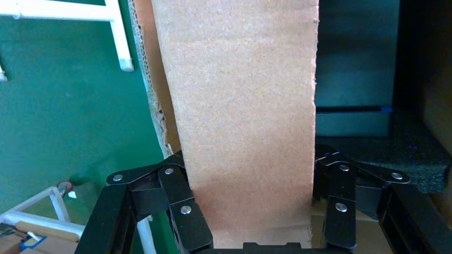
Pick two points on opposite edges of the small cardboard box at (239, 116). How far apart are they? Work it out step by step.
Physical size ≈ 5.6 cm
Opposite edges: (175, 116), (315, 116)
Size in the image = 315 - 175 = 140 px
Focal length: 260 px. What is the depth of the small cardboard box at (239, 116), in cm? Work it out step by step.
Distance = focal length * physical size / size in the image = 260 * 5.6 / 140 = 10.4 cm
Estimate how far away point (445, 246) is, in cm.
8.1
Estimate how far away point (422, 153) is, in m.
0.329
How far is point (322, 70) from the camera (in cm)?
39.1
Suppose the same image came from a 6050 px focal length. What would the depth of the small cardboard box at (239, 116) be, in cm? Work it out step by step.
Distance = focal length * physical size / size in the image = 6050 * 5.6 / 140 = 242.0 cm
